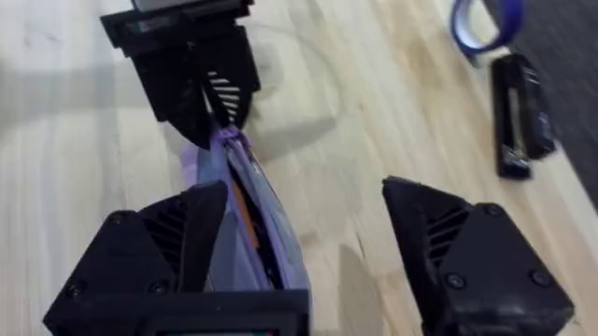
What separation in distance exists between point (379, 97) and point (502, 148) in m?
0.167

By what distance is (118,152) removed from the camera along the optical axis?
0.365m

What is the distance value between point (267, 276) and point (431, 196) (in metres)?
0.151

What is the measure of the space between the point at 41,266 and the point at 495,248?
14.61 inches

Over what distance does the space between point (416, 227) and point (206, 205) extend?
0.315 feet

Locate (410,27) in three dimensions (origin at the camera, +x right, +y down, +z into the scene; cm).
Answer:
(15.7, -19.8, 50.0)

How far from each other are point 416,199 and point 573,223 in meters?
0.389

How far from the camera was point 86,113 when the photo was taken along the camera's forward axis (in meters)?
0.376

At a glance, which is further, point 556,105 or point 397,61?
point 556,105

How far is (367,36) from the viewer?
0.480 meters

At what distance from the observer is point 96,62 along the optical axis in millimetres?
401

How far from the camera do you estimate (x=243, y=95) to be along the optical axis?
284 millimetres

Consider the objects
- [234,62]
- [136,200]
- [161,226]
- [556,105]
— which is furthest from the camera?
[556,105]

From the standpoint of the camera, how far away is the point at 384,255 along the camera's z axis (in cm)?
37.0

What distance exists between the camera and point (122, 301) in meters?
0.101

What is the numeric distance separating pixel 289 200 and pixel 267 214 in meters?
0.104

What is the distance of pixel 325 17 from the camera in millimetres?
482

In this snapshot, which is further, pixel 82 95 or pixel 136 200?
pixel 82 95

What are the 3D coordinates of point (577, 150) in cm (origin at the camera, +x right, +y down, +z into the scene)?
(125.9, -5.6, 156.4)

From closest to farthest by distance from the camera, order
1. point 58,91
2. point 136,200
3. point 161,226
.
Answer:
point 161,226
point 136,200
point 58,91

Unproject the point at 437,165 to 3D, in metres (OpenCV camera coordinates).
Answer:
(0.166, 0.003, 0.421)

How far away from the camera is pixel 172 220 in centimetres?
14.6
